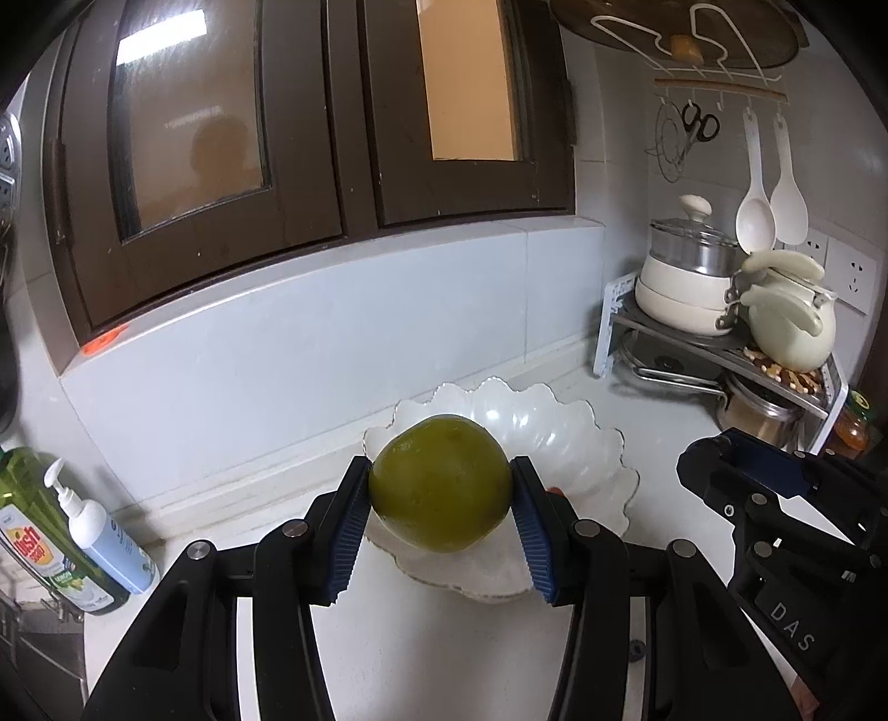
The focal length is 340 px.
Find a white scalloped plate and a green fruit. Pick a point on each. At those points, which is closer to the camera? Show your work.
White scalloped plate: pixel (575, 456), depth ≈ 36.7 cm
Green fruit: pixel (442, 479), depth ≈ 9.4 cm
Depths: 9.4 < 36.7
Closer: green fruit
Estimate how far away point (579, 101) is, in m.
0.398
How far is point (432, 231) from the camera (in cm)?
39.8
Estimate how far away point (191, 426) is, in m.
0.296
